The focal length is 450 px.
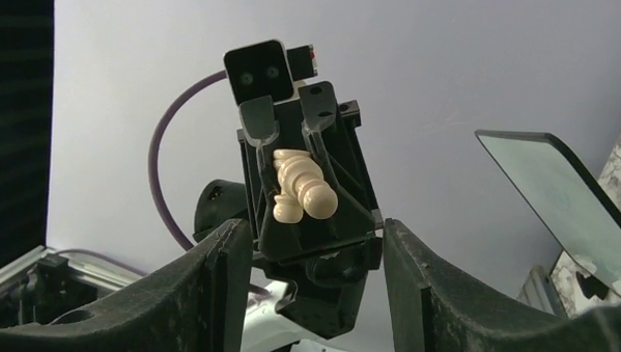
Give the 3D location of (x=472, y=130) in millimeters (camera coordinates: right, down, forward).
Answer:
(246, -69, 669)

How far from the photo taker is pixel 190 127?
76.9 cm

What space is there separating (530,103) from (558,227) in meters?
0.224

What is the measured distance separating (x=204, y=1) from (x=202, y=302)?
693 millimetres

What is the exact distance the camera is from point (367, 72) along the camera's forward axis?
2.227 ft

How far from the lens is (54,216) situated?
930 millimetres

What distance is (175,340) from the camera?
0.078 metres

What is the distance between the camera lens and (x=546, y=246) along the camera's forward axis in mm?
702

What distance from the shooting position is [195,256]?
108 millimetres

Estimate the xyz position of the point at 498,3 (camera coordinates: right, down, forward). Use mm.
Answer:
(259, -237, 602)

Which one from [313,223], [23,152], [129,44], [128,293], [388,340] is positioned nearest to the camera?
[128,293]

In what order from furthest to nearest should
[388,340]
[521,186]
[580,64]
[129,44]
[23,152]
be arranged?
[23,152] → [388,340] → [129,44] → [580,64] → [521,186]

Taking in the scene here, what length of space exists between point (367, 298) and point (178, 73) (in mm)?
509

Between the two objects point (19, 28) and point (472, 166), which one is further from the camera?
point (19, 28)

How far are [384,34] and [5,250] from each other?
2958 mm

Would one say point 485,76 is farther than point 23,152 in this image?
No

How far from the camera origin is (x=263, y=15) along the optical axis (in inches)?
27.10

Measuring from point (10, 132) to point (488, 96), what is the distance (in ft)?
9.182

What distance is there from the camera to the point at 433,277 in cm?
9.1

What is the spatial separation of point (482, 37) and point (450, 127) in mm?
136

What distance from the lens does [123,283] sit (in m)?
0.908

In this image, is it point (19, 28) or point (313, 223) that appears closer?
point (313, 223)

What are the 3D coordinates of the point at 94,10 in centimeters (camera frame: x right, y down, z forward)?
(-35.5, -27.3, 75.3)
